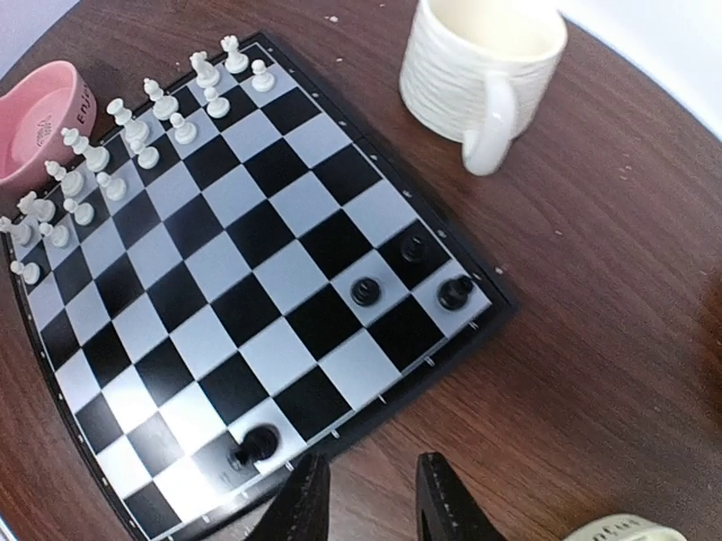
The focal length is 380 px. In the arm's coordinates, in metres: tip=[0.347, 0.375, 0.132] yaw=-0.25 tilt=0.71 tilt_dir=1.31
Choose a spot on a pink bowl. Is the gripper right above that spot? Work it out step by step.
Pink bowl: at (51, 100)
Spot straight below the gripper: (370, 428)
Offset right in the image ≈ -0.303 m
Offset up in the image ≈ 0.259 m
Image right, in the arm's axes = (cos(yaw), sin(yaw)) = (cos(-0.25), sin(-0.25)) = (0.969, -0.247)
Image up, in the arm's axes = (-sin(yaw), cos(yaw)) = (0.247, 0.969)
Move = offset right * image right + offset up * image up = -0.303 * (0.969, -0.247) + 0.259 * (0.247, 0.969) = (-0.230, 0.326) m
New position = tip + move = (0.347, 0.375) + (-0.230, 0.326) = (0.117, 0.701) m
Length of the move = sqrt((-0.230)^2 + 0.326^2) = 0.399 m
Lined up (within 0.02 m)? 0.399 >= 0.02, so no
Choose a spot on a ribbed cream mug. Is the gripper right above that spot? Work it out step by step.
Ribbed cream mug: at (482, 56)
Spot straight below the gripper: (370, 428)
Offset right in the image ≈ 0.063 m
Offset up in the image ≈ 0.183 m
Image right, in the arm's axes = (cos(yaw), sin(yaw)) = (cos(-0.25), sin(-0.25)) = (0.969, -0.247)
Image up, in the arm's axes = (-sin(yaw), cos(yaw)) = (0.247, 0.969)
Move = offset right * image right + offset up * image up = 0.063 * (0.969, -0.247) + 0.183 * (0.247, 0.969) = (0.106, 0.162) m
New position = tip + move = (0.347, 0.375) + (0.106, 0.162) = (0.453, 0.537) m
Length of the move = sqrt(0.106^2 + 0.162^2) = 0.194 m
Lined up (within 0.02 m)? 0.194 >= 0.02, so no
